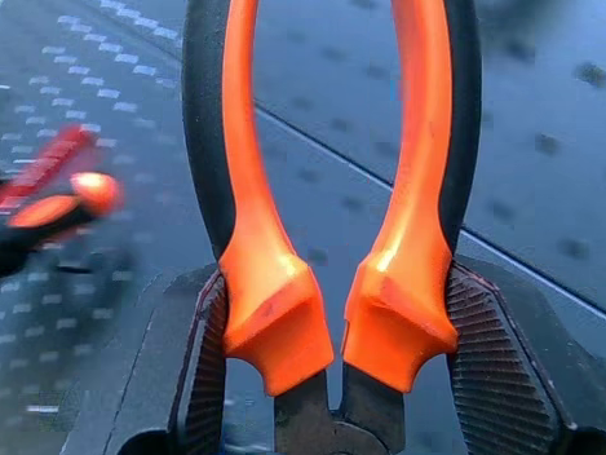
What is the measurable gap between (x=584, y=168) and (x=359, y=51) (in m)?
0.109

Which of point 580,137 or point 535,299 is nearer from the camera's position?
point 535,299

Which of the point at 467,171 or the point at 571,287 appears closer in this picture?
the point at 467,171

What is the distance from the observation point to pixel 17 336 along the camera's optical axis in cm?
30.4

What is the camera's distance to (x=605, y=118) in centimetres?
17.4

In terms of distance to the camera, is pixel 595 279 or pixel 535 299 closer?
pixel 535 299

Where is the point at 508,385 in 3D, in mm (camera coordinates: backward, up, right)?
(-69, -22, 28)

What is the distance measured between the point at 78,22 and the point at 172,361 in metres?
0.405

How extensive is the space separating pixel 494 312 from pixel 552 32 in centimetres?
15.4

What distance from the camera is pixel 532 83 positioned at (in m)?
0.189

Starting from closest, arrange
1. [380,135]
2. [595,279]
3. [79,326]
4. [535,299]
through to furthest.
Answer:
1. [535,299]
2. [595,279]
3. [380,135]
4. [79,326]

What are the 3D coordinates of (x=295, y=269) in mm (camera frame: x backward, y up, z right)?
(-83, -7, -1)

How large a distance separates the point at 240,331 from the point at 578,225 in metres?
0.136

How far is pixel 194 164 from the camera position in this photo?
0.089 metres

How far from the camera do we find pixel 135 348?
6.9cm

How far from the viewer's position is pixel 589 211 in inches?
6.67

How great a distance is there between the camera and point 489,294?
0.258 ft

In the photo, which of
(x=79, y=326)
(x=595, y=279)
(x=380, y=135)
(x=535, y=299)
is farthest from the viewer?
(x=79, y=326)

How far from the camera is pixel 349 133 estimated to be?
8.85 inches

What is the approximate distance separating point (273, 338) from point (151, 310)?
0.065ft

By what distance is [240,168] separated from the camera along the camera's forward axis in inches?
3.38

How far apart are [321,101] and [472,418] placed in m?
0.180

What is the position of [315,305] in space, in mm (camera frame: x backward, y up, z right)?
(-84, -13, 2)
